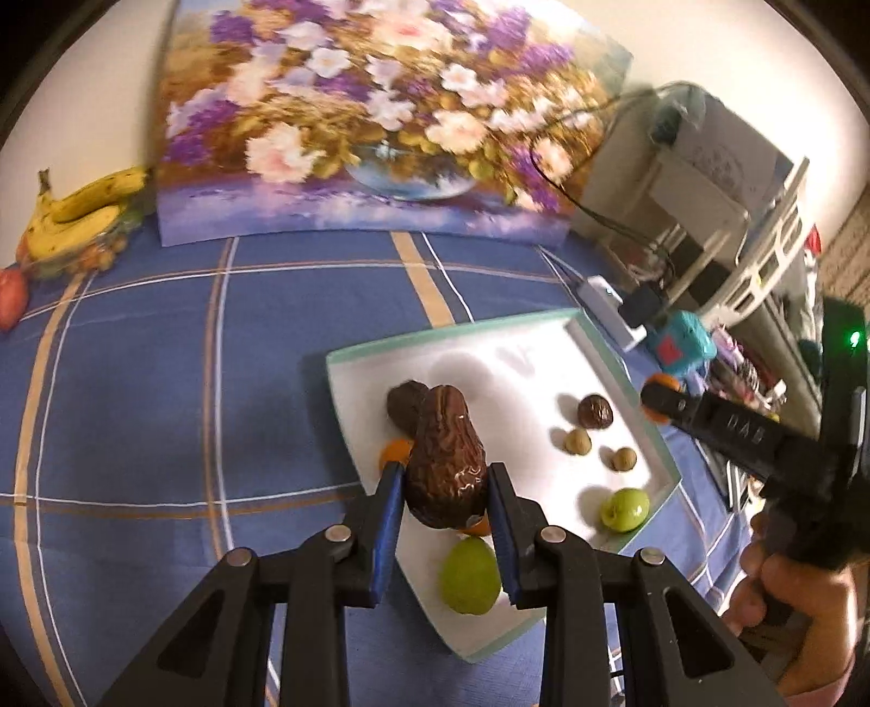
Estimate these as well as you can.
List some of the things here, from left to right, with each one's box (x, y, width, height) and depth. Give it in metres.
white tray: [327, 309, 353, 353], 0.316 m
orange fruit: [378, 438, 36, 34], 0.210 m
dark brown dried fruit: [387, 380, 42, 58], 0.230 m
green fruit: [439, 537, 62, 78], 0.172 m
orange fruit: [461, 514, 31, 23], 0.202 m
small tan nut: [564, 428, 28, 28], 0.274 m
white power strip: [576, 276, 71, 76], 0.433 m
dark brown dried fruit: [577, 394, 36, 36], 0.292 m
green fruit: [600, 488, 50, 44], 0.236 m
small tan nut: [611, 447, 26, 25], 0.281 m
orange fruit: [642, 373, 40, 52], 0.193 m
teal container: [647, 311, 70, 66], 0.391 m

